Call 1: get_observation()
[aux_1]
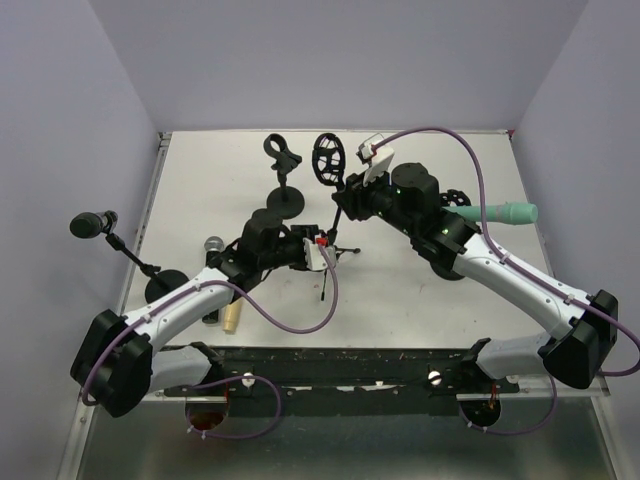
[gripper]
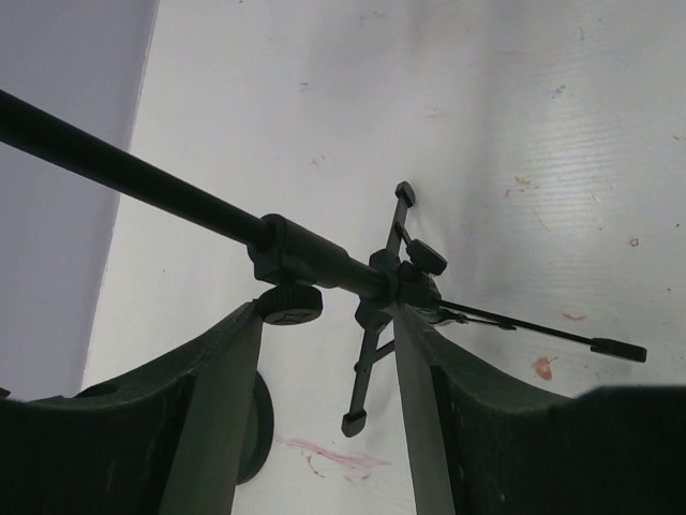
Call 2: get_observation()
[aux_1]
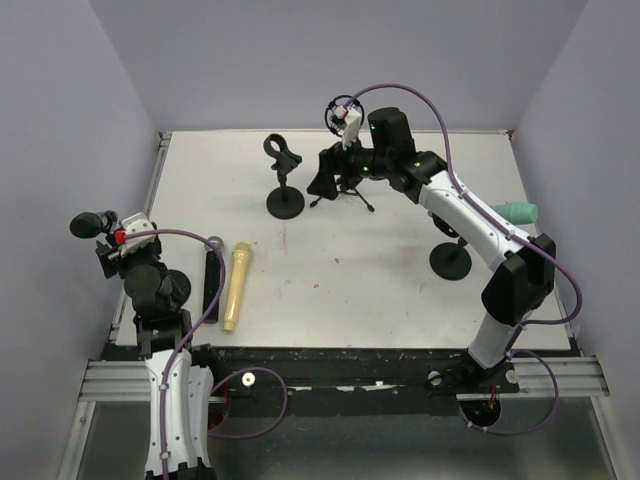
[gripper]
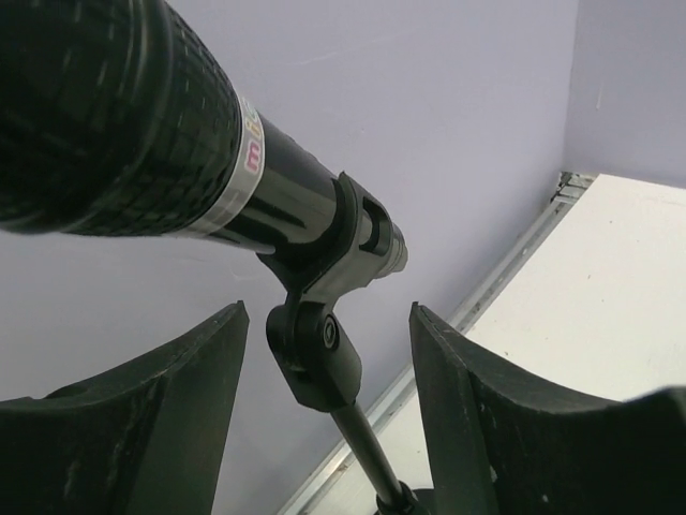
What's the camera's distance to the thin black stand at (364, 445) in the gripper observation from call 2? 17.7 cm
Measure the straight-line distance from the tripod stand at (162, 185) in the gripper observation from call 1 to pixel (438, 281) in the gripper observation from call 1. 21.6 cm
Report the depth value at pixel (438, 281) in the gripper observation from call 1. 29.1 cm
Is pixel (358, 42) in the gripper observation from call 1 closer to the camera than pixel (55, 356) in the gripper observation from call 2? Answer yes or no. no
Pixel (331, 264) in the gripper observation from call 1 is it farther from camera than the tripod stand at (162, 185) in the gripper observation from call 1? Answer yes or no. yes
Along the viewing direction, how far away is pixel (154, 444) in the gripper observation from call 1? 6.3 cm
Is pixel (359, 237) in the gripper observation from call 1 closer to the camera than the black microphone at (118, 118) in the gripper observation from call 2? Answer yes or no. no
